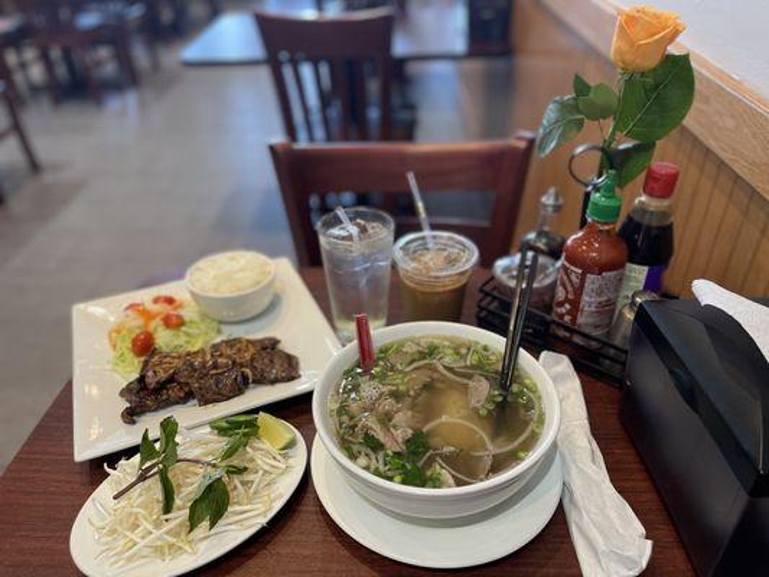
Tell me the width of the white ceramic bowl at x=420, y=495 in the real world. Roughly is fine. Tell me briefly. Best guess: 19 cm.
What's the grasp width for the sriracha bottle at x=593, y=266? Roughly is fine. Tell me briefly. 6 cm, roughly.
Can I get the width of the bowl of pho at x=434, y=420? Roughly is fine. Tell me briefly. Just about 22 cm.
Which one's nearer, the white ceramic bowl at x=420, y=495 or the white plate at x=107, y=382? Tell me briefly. the white ceramic bowl
